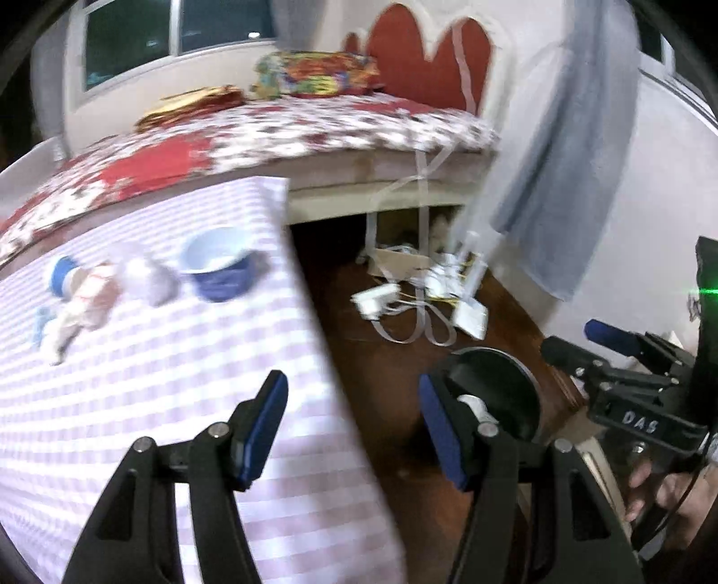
Nearer to camera: the point at (572, 255), or the point at (429, 218)? -> point at (572, 255)
In three-dimensional space, how far apart are the point at (369, 314) and the point at (443, 487) in centimeters? Round it. -> 51
What depth does the camera see the point at (418, 76) at in centimeters? Round it. -> 82
